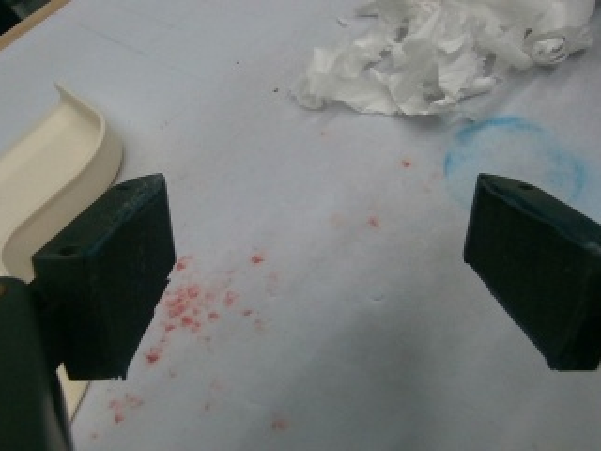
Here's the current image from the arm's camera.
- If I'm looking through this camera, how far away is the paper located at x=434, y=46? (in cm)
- 16.5 centimeters
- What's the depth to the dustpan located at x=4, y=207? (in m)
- 0.215 meters
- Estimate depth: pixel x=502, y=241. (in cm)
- 8.7 centimeters
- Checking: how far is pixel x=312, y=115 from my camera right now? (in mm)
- 191 millimeters
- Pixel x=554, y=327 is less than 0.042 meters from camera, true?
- no
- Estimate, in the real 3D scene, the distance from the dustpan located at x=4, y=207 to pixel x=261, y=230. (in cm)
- 15.2 centimeters
